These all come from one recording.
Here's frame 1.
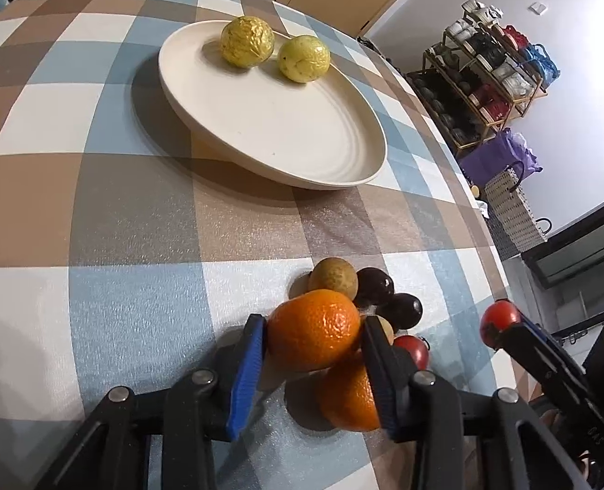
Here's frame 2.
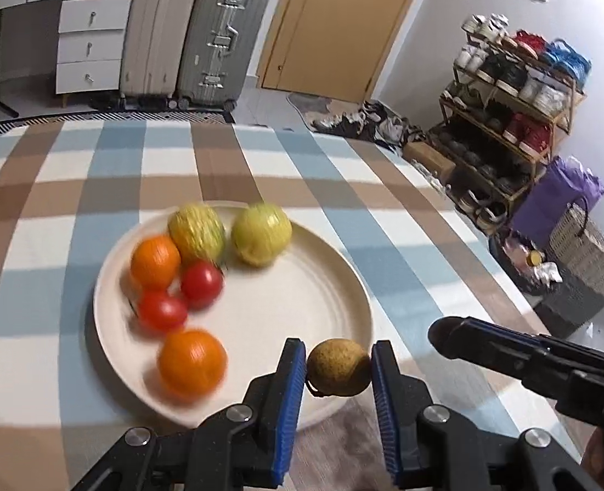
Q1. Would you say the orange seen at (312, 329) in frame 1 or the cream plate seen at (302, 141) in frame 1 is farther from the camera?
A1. The cream plate.

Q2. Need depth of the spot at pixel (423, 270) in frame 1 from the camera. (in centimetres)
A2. 25.8 cm.

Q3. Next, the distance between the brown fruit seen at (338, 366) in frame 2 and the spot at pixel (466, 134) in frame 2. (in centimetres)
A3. 206.9 cm.

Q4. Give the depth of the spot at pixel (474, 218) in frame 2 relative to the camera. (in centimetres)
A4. 169.8 cm.

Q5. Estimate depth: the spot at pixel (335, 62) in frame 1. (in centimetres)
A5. 38.4 cm.

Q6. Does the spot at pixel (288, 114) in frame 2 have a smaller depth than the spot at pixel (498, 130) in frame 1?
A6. No.

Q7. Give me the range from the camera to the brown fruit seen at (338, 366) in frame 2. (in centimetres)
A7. 12.6 cm.

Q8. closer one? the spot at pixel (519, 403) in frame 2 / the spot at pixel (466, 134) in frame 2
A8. The spot at pixel (519, 403) in frame 2.

